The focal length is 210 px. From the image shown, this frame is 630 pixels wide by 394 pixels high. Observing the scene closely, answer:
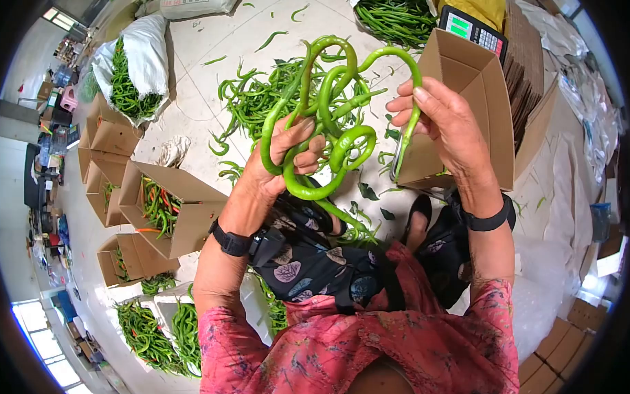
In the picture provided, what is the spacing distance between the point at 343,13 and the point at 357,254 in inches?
42.36

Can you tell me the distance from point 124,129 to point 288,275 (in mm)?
1221

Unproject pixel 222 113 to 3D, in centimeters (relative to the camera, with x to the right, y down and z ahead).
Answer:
(-41.8, -37.0, 83.3)

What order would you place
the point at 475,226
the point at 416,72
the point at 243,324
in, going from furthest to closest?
the point at 243,324
the point at 475,226
the point at 416,72

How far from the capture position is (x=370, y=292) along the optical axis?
0.373m

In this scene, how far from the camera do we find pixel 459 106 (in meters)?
0.172

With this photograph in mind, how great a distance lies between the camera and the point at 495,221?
197mm

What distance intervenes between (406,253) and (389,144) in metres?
0.423

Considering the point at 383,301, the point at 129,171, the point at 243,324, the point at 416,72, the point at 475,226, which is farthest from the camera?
the point at 129,171

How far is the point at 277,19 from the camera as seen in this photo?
79.5cm

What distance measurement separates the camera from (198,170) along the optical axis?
0.841 meters

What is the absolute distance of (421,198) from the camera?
715 millimetres

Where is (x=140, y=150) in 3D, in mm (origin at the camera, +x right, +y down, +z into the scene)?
(-1040, -256, 918)

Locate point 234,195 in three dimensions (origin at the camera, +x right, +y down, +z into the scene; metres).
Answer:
(-0.109, -0.001, 0.274)

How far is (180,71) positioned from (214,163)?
2.240 ft

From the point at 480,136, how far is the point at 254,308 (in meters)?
0.806

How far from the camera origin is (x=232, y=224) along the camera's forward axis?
27.9 cm

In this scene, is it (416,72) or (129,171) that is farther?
(129,171)

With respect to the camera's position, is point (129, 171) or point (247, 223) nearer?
point (247, 223)

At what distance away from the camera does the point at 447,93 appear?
178 mm

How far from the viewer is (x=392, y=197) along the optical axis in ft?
2.402

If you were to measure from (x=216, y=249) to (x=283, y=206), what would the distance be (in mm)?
149
